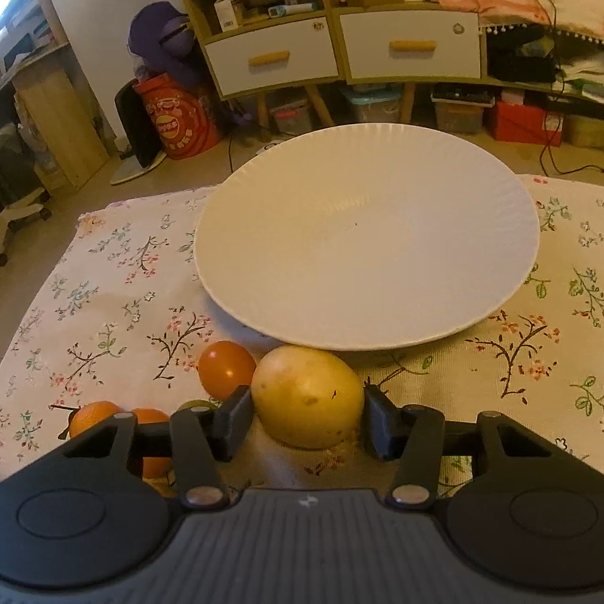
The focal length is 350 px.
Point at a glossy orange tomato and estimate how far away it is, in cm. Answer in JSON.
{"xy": [226, 376], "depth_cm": 17.0}
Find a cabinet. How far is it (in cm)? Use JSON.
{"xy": [343, 49], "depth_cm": 72.7}
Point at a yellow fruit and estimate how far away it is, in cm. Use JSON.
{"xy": [308, 397], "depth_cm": 12.1}
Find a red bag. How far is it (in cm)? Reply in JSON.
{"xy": [178, 117], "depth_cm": 102.0}
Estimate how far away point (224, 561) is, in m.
0.040
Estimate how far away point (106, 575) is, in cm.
3.3
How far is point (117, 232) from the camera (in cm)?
31.8
